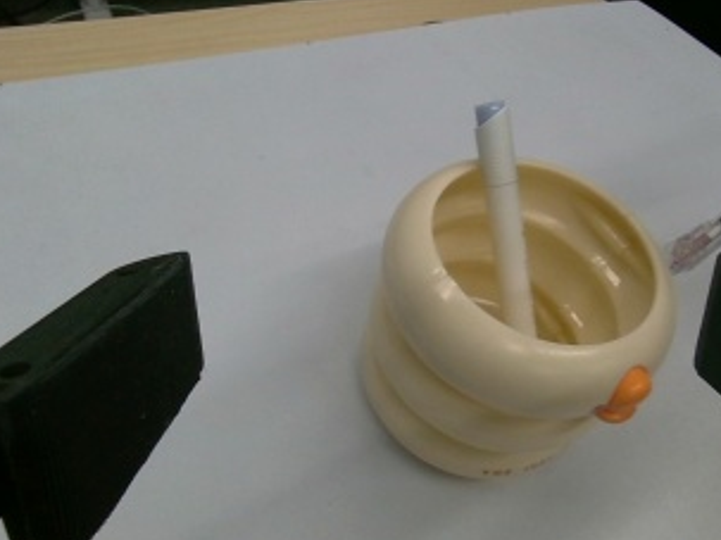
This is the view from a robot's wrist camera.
**Along the viewing direction, how far away is the holder located at (469, 374)?**
I'd say 15.1 centimeters.

**Along the viewing direction, how far away is point (703, 291)?**
I'd say 29.1 centimeters.

**Along the viewing direction, how far away is point (508, 236)?**
I'd say 18.4 centimeters.

**Along the viewing direction, how far away is point (653, 151)?**
I'd say 37.0 centimeters.

**Along the viewing direction, how far away is point (372, 243)?**
I'd say 28.5 centimeters.

